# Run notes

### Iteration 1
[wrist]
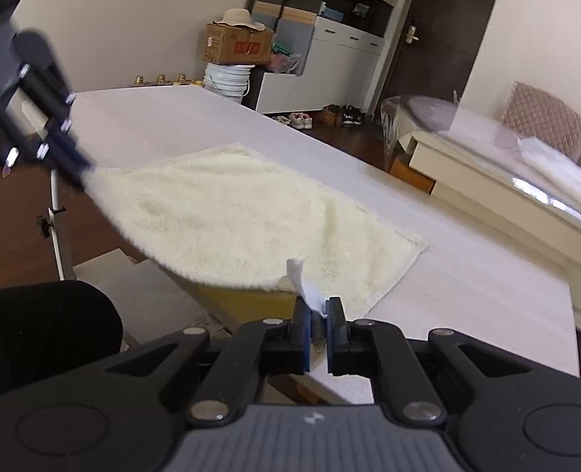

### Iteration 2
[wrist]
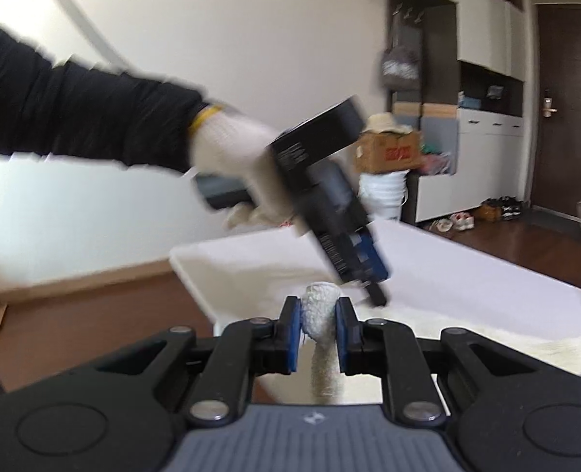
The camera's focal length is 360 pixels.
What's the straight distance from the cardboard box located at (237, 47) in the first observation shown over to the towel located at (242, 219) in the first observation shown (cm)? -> 203.6 cm
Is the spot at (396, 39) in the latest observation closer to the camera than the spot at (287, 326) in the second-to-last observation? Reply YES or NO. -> NO
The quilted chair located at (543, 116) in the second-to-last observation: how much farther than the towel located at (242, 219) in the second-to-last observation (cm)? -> 101.0 cm
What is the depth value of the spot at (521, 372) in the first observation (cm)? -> 6.3 cm
